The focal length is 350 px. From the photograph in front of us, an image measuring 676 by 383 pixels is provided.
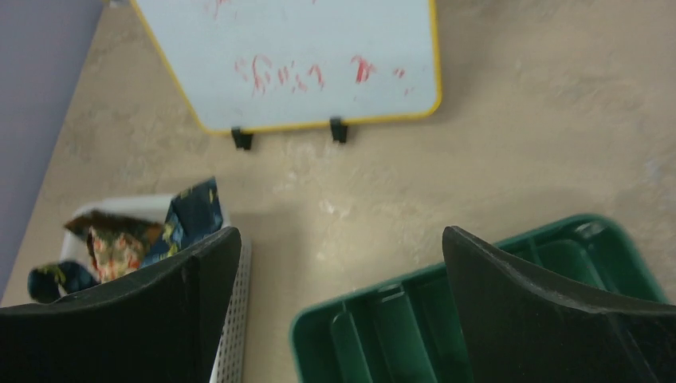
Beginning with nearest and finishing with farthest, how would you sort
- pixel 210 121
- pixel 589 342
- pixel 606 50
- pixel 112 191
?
pixel 589 342 → pixel 606 50 → pixel 210 121 → pixel 112 191

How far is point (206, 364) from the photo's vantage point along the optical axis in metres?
0.114

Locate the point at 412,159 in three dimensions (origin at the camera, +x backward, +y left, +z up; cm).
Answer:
(-42.6, -8.4, 4.7)

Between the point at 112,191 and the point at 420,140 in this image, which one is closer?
the point at 420,140

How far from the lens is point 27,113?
0.657 m

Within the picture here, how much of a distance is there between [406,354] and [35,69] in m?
0.838

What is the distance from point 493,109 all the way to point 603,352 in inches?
15.47

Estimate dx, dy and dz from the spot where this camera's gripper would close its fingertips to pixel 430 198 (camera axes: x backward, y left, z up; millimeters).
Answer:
(-258, -103, 14)

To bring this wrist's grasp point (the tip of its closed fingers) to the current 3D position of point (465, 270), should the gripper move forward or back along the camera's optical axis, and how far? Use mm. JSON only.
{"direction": "back", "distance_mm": 27}

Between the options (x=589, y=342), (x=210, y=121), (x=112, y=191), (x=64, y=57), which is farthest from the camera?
(x=64, y=57)

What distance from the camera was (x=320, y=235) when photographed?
17.57 inches

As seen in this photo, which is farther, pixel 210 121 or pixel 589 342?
pixel 210 121

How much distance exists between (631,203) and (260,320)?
43.8cm

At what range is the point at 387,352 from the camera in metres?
0.382

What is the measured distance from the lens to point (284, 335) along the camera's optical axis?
434 mm

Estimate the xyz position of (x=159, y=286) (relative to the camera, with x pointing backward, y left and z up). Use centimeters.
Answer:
(-8.5, 4.6, -2.2)

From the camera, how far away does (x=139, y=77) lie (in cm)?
64.2

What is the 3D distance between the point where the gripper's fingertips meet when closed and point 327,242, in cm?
29.5

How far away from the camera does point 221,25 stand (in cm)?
39.9

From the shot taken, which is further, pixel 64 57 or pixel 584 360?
pixel 64 57

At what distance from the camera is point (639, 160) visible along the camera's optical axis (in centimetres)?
34.4

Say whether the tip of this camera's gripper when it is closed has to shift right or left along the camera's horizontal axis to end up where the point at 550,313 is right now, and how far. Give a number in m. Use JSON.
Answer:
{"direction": "right", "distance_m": 0.045}

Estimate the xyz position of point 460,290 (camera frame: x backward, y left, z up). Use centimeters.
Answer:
(-12.8, -4.3, -3.5)

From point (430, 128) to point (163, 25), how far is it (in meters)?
0.347

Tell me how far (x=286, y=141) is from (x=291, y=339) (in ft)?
0.888

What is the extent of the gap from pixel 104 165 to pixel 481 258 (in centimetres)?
70.7

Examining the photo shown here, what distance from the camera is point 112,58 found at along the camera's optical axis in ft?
2.250
